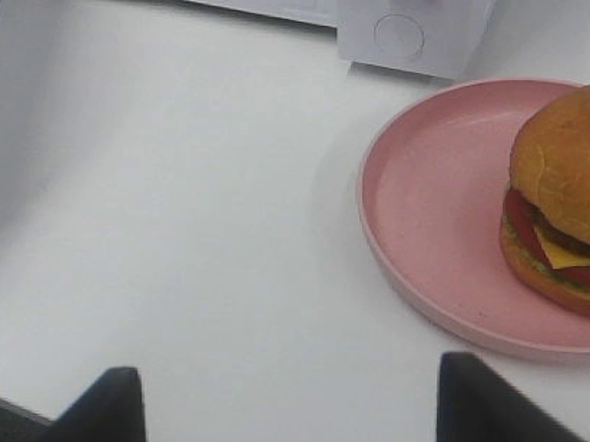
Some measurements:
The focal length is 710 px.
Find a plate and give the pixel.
(428, 215)

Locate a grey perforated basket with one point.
No grey perforated basket in view.

